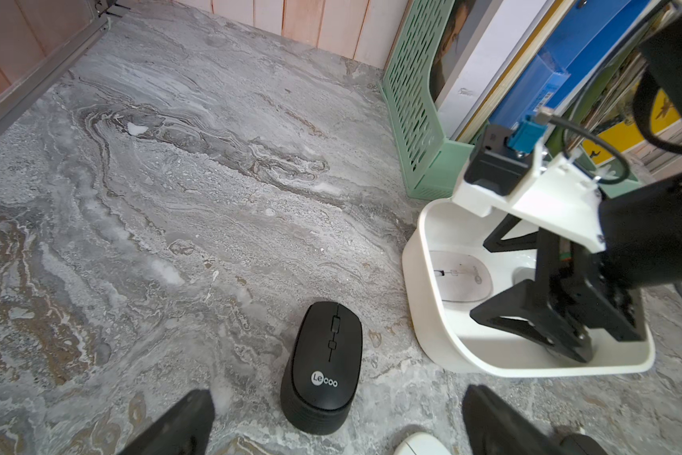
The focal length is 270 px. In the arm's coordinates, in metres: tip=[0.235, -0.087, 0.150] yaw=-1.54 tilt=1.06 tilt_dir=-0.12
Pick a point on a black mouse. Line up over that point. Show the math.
Black mouse: pixel (319, 382)
Where the gripper would land: (296, 412)
Offset right in the image ≈ 0.015 m
Offset up in the image ≈ 0.018 m
Image right, in the arm's axes = (cos(yaw), sin(yaw)) = (cos(-1.54), sin(-1.54)) = (0.031, -1.000)
Image up, in the arm's axes = (-sin(yaw), cos(yaw)) = (1.000, 0.031)
Move = offset right × image right + offset up × image up = 0.015 × (0.031, -1.000) + 0.018 × (1.000, 0.031) = (0.018, -0.014) m
Target = tip + move = (0.235, -0.087) + (0.018, -0.014) = (0.253, -0.101) m
Distance to move = √(0.018² + (-0.014)²) = 0.023 m
Already lined up (within 0.02 m)? 0.023 ≥ 0.02, so no
